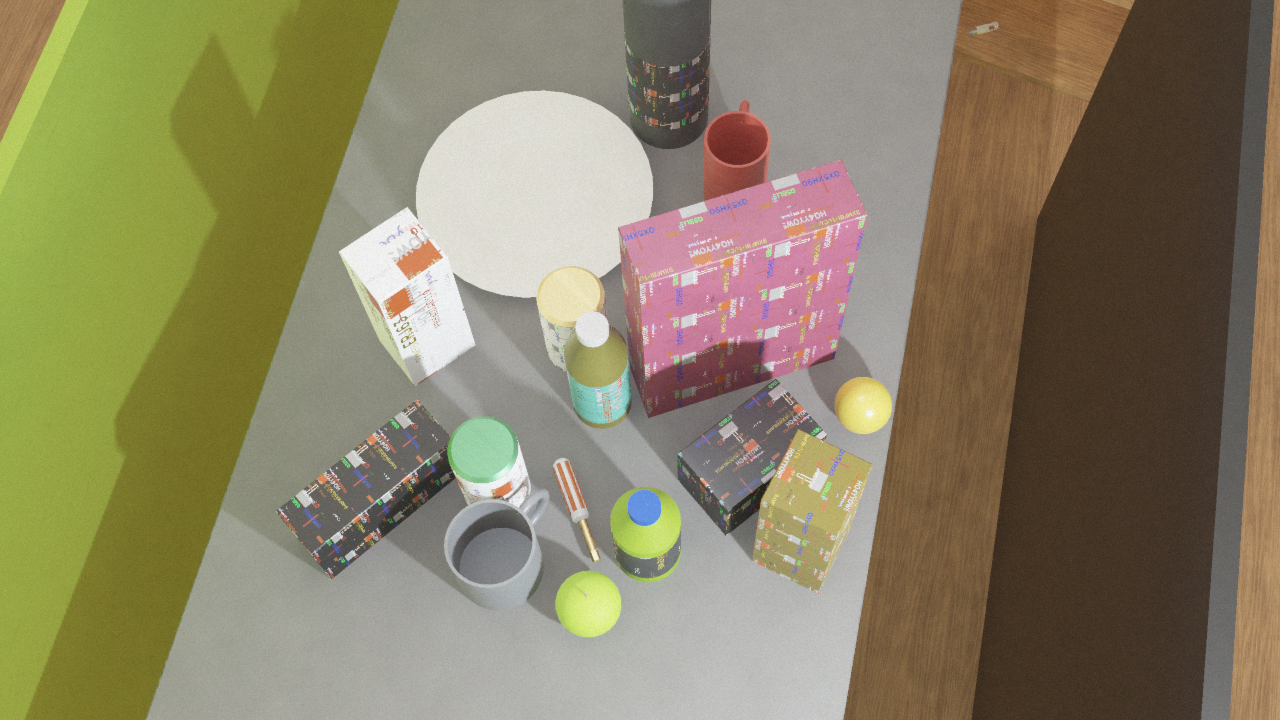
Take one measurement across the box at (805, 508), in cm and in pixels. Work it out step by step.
Actual size: about 7.8 cm
Edge pixels: (766, 489), (848, 530)
Size in the image = sqrt((848 - 766)^2 + (530 - 489)^2) = 92 px
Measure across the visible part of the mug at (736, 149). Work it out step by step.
Actual size: about 6.9 cm
Edge pixels: (704, 149), (769, 151)
Size in the image = sqrt((769 - 704)^2 + (151 - 149)^2) = 65 px
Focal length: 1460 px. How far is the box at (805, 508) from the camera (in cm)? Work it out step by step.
Distance = focal length * actual size / size in the image = 1460 * 7.8 / 92 = 123.8 cm
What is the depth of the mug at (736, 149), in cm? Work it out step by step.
Distance = focal length * actual size / size in the image = 1460 * 6.9 / 65 = 155.0 cm
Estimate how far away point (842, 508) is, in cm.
124.6
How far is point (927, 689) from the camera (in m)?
2.14
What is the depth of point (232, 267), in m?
1.75
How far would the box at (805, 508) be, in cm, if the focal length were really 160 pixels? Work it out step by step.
Distance = focal length * actual size / size in the image = 160 * 7.8 / 92 = 13.6 cm
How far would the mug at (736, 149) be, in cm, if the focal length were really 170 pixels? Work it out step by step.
Distance = focal length * actual size / size in the image = 170 * 6.9 / 65 = 18.0 cm
